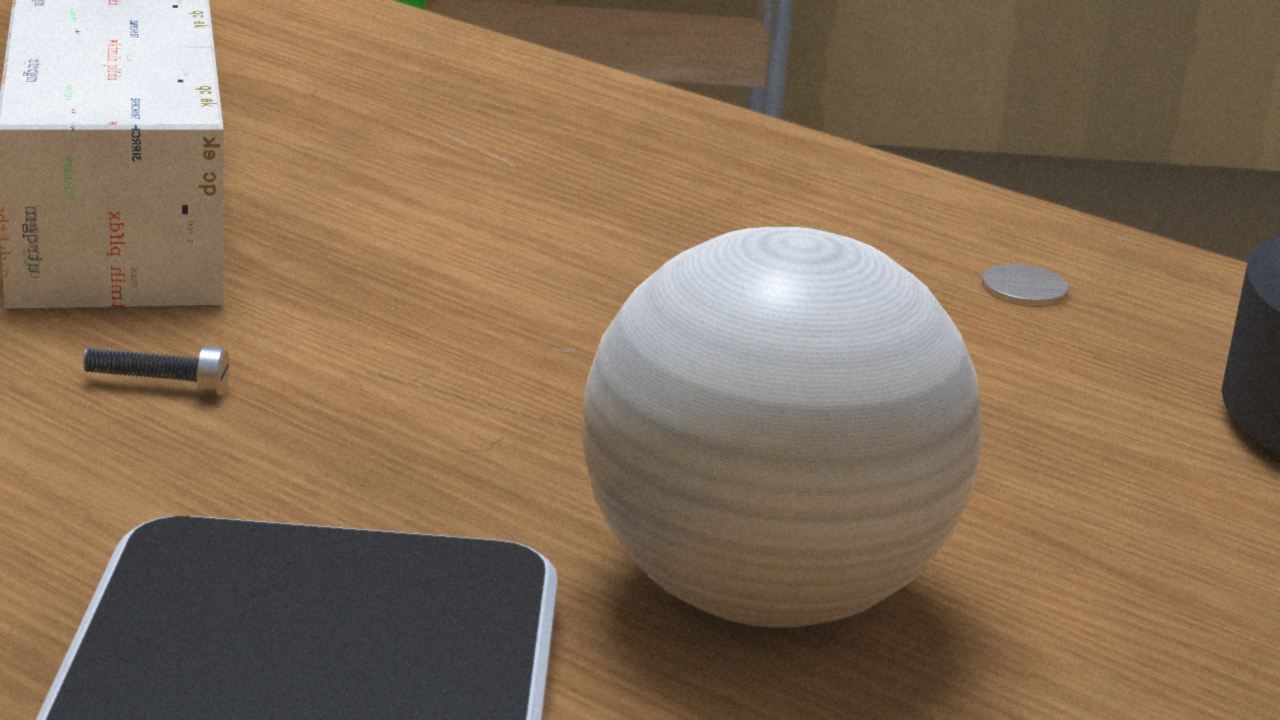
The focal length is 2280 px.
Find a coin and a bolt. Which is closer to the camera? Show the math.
Coin: pixel (1025, 285), depth ≈ 51.2 cm
Bolt: pixel (165, 366), depth ≈ 43.6 cm
Depths: 43.6 < 51.2
Closer: bolt
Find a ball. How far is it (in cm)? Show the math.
Pixel: (782, 426)
Edge pixels: (743, 230), (822, 622)
Apparent span = sqrt((822 - 743)^2 + (622 - 230)^2) = 400 px
Physical span ≈ 6.3 cm
Distance = focal length * physical span / apparent span = 2280 * 6.3 / 400 = 35.9 cm
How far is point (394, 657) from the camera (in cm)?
34.8
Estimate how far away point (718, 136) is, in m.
0.590
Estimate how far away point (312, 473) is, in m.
0.415
